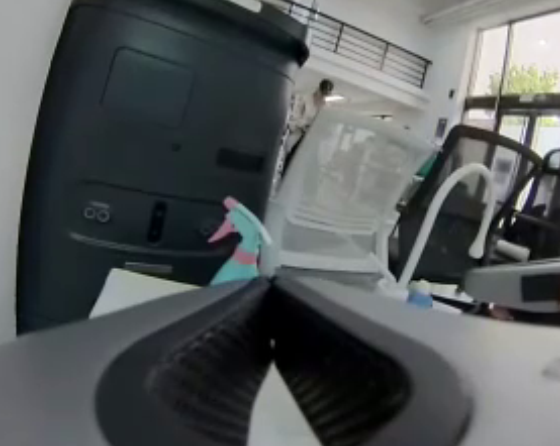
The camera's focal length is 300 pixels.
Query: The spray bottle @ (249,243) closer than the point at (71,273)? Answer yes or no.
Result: Yes.
